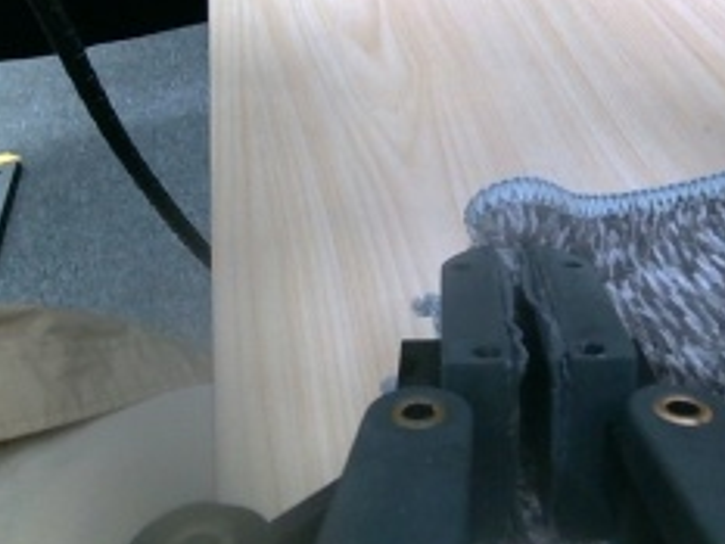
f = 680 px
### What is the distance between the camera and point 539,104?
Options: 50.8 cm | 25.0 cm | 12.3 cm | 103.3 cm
25.0 cm

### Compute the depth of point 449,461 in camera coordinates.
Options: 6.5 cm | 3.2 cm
6.5 cm

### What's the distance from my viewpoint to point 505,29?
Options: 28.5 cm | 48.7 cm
28.5 cm

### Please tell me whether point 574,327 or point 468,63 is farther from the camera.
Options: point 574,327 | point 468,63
point 468,63

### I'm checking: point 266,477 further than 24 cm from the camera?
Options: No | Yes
No

